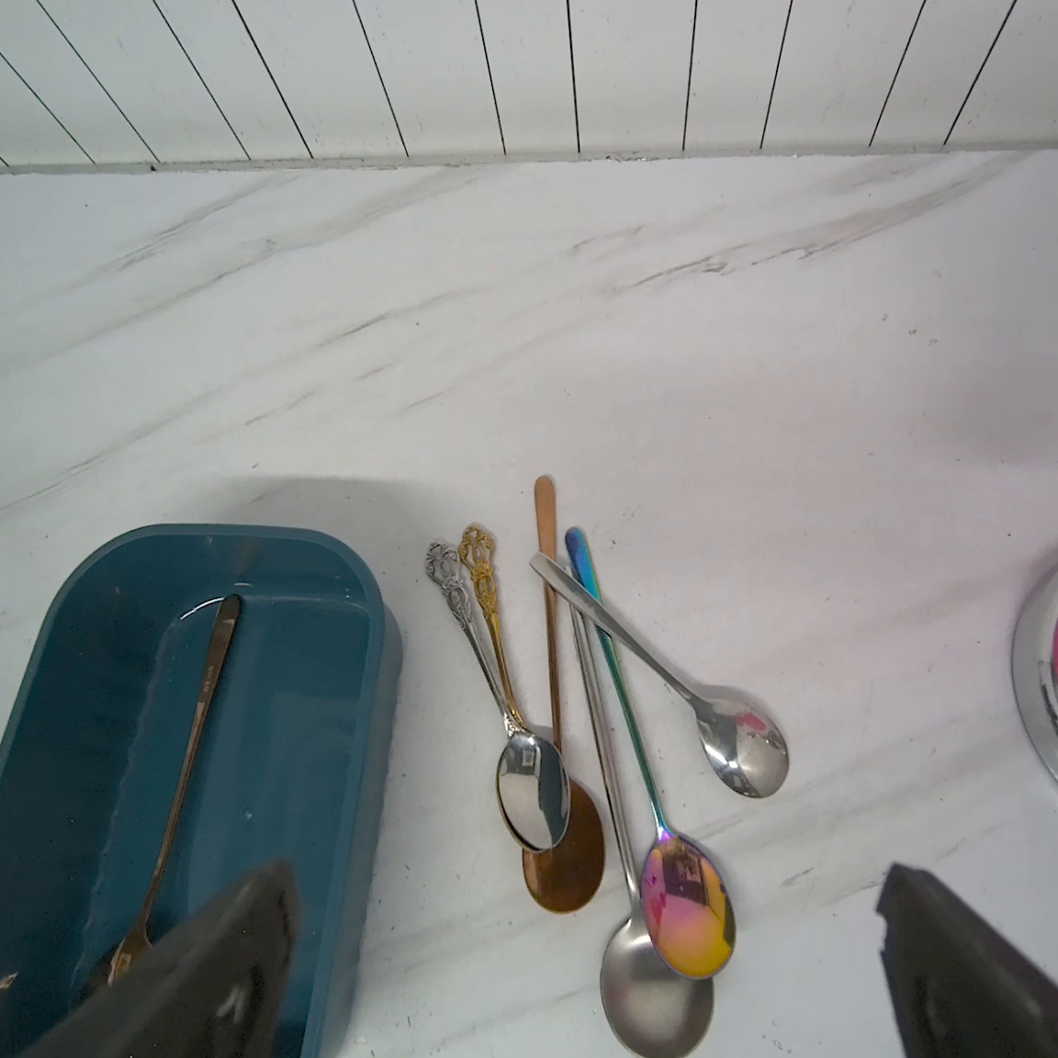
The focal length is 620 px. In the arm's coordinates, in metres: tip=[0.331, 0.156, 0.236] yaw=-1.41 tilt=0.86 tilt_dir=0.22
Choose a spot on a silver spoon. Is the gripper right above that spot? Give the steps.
Silver spoon: pixel (741, 737)
Going straight down, the gripper lands at: (616, 850)
Gap right in the picture ≈ 0.063 m
Gap up in the picture ≈ 0.050 m
Picture right, in the arm's axes = (cos(yaw), sin(yaw)) = (cos(-1.41), sin(-1.41)) = (0.160, -0.987)
Picture up, in the arm's axes = (-sin(yaw), cos(yaw)) = (0.987, 0.160)
Move = gap right × picture right + gap up × picture up = 0.063 × (0.160, -0.987) + 0.050 × (0.987, 0.160) = (0.059, -0.054) m
Goal = tip + move = (0.331, 0.156) + (0.059, -0.054) = (0.390, 0.102) m
Distance to move = √(0.059² + (-0.054)²) = 0.080 m
Lined up (within 0.02 m)? 0.080 ≥ 0.02, so no
